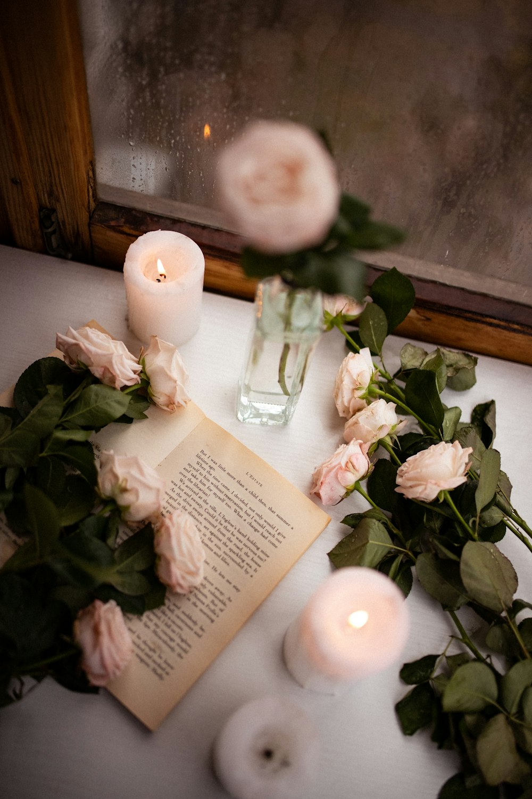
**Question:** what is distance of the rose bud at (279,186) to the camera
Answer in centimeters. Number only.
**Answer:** 36

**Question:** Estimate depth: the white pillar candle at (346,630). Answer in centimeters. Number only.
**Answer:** 44

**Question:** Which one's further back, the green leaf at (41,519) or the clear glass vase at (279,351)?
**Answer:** clear glass vase

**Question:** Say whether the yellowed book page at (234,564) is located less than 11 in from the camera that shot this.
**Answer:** no

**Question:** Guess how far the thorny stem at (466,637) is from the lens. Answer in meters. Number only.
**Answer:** 0.50

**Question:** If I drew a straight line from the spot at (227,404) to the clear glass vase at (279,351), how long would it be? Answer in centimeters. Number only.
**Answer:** 10

